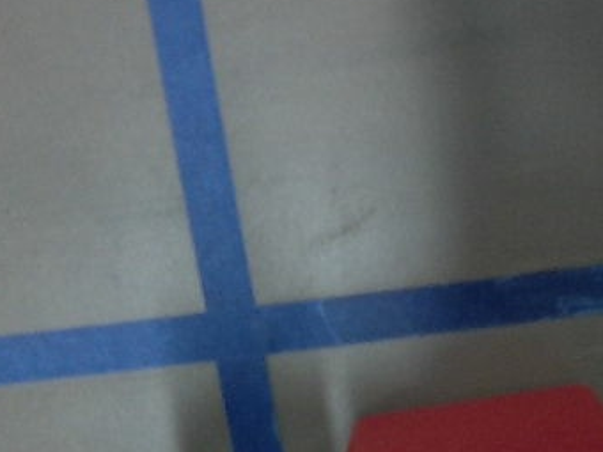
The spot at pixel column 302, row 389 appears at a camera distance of 173 mm.
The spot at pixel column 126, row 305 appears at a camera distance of 175 mm.
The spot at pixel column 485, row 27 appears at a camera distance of 161 mm.
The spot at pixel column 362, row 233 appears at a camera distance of 168 mm.
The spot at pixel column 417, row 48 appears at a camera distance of 163 mm.
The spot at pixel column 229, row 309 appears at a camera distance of 173 mm.
